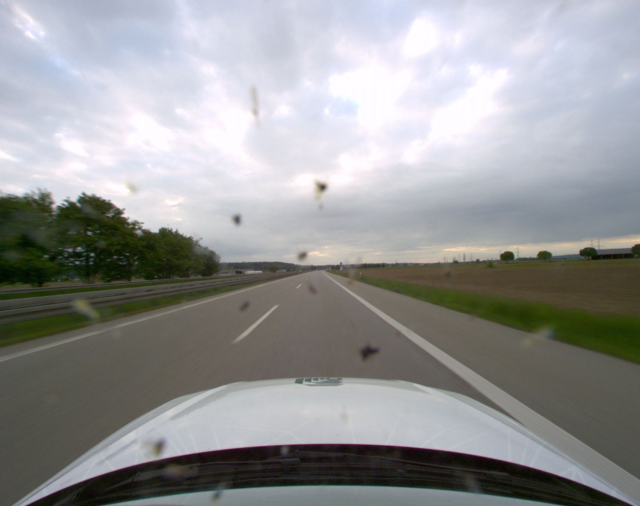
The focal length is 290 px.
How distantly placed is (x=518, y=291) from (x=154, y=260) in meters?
52.5

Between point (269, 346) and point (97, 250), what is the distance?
130 ft

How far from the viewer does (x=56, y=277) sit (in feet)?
105

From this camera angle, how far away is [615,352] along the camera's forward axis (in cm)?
501

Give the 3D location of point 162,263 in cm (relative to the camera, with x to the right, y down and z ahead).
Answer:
(-2785, 183, 5074)

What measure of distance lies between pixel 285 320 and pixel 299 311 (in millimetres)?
1972

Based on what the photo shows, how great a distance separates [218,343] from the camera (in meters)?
6.13

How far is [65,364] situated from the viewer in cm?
487

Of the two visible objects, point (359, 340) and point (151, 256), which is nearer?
point (359, 340)

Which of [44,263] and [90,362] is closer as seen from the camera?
[90,362]

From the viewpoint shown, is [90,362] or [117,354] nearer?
[90,362]

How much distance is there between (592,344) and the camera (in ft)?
17.9

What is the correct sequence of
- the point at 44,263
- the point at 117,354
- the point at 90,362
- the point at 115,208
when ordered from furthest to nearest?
the point at 115,208, the point at 44,263, the point at 117,354, the point at 90,362

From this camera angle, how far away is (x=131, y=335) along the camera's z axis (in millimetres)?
7033

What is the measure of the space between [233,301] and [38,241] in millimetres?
26542

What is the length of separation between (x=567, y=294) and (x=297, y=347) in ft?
115

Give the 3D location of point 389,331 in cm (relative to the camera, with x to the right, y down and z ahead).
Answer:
(172, 192, 717)

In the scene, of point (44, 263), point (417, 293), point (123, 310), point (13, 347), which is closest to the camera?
point (13, 347)

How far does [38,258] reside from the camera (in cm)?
2743

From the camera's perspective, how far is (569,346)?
5.56 metres

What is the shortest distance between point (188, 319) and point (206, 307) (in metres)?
3.35

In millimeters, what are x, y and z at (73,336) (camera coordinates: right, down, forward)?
(-6211, 2065, 7096)

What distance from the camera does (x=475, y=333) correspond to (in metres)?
6.73
